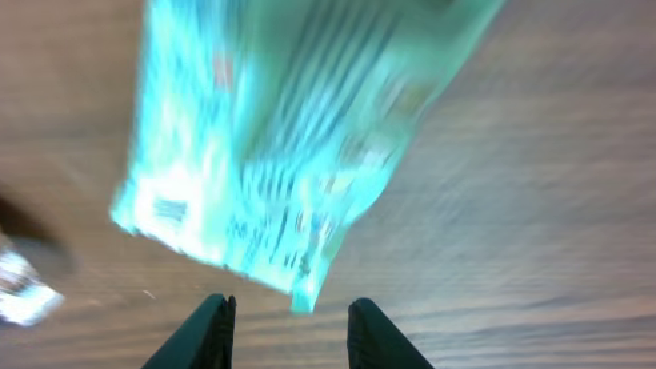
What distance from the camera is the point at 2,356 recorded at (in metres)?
0.243

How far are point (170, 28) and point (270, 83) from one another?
28 millimetres

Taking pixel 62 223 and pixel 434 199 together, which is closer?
pixel 434 199

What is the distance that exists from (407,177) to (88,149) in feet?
0.367

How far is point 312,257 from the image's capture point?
0.464ft

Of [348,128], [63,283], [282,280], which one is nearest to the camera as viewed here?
[348,128]

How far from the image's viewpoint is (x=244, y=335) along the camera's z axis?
19.8cm

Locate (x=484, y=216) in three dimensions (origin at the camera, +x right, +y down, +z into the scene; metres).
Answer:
(0.050, 0.010, 0.144)

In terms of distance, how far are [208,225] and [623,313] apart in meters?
0.146

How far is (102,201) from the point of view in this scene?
0.532 feet

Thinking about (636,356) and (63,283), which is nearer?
(636,356)

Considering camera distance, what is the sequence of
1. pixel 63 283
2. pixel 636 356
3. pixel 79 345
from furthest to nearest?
pixel 79 345
pixel 63 283
pixel 636 356

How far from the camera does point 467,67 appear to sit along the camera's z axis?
0.385ft

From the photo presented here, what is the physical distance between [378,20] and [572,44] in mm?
56

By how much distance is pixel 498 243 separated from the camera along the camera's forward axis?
5.89 inches

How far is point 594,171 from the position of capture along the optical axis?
130mm

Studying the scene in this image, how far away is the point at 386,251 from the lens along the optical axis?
6.21 inches

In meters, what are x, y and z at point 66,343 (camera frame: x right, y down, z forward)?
(-0.141, 0.085, 0.225)

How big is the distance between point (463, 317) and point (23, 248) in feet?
0.623

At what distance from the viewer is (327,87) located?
98 mm

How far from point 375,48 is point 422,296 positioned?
4.21 inches

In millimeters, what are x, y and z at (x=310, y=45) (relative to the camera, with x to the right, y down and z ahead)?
(-4, -30, 93)

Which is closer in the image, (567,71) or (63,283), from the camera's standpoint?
(567,71)
